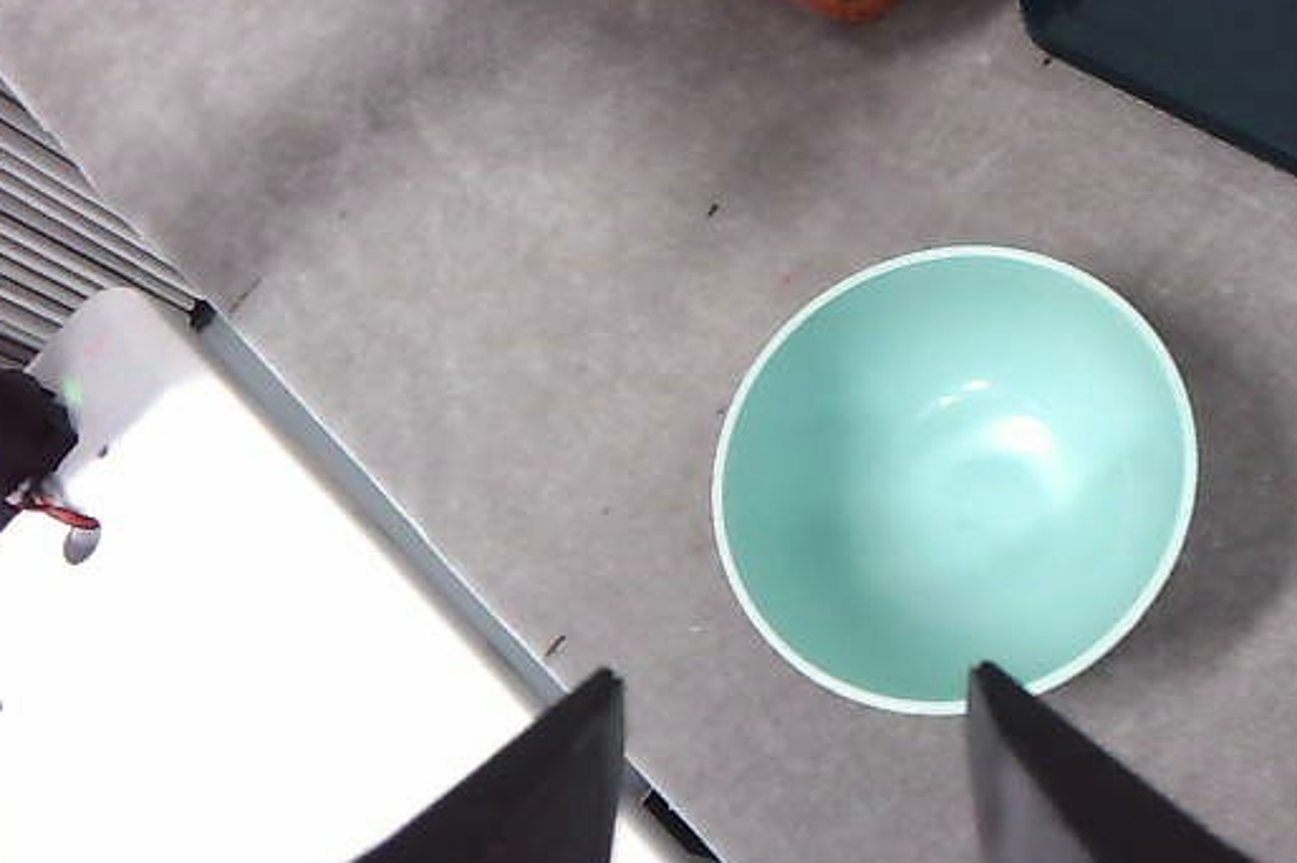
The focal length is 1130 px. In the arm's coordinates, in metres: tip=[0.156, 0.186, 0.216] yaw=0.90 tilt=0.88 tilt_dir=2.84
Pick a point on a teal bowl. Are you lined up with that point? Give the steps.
Teal bowl: at (957, 457)
Where the gripper would land if lowered straight down: (1098, 851)
Gap right in the image ≈ -0.026 m
Gap up in the image ≈ 0.106 m
Image right, in the arm's axes = (cos(yaw), sin(yaw)) = (cos(0.90), sin(0.90)) = (0.622, 0.783)
Image up, in the arm's axes = (-sin(yaw), cos(yaw)) = (-0.783, 0.622)
Move = gap right × image right + gap up × image up = -0.026 × (0.622, 0.783) + 0.106 × (-0.783, 0.622) = (-0.099, 0.046) m
New position = tip + move = (0.156, 0.186) + (-0.099, 0.046) = (0.057, 0.232) m
Distance to move = √((-0.099)² + 0.046²) = 0.109 m
Lined up (within 0.02 m)? 0.109 ≥ 0.02, so no
